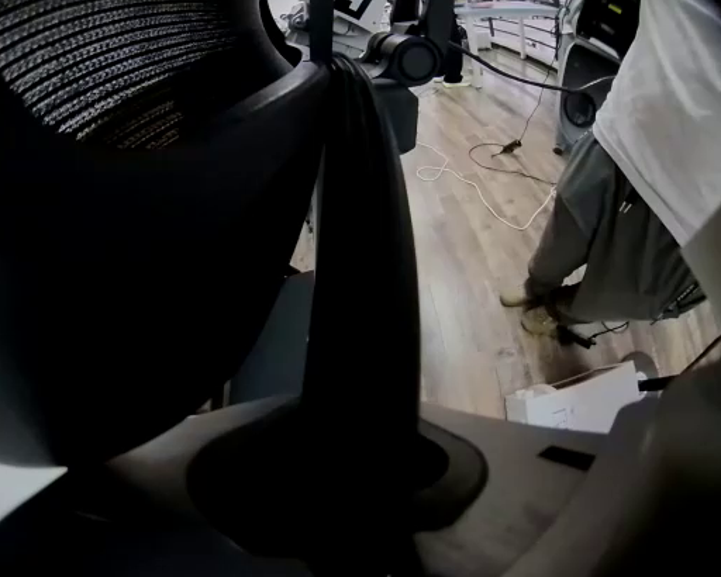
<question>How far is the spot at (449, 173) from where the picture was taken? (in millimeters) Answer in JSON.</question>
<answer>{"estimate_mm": 1390}</answer>
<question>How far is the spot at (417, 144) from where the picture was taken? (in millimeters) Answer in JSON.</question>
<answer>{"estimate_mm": 1631}</answer>
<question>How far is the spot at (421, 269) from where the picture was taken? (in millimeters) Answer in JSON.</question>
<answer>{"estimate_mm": 1196}</answer>
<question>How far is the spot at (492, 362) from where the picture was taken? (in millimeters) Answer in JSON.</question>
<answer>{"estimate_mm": 892}</answer>
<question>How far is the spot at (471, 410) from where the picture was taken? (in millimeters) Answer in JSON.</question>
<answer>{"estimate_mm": 844}</answer>
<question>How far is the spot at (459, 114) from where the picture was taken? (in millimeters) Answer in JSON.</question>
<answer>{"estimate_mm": 1635}</answer>
